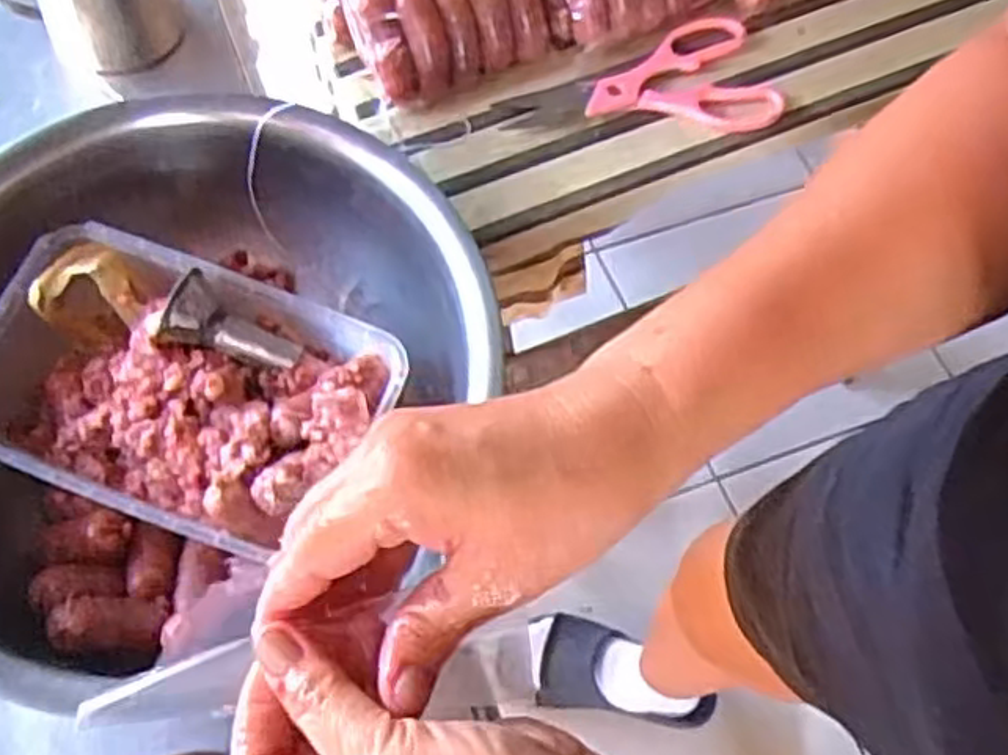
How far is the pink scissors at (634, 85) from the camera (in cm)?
70.2
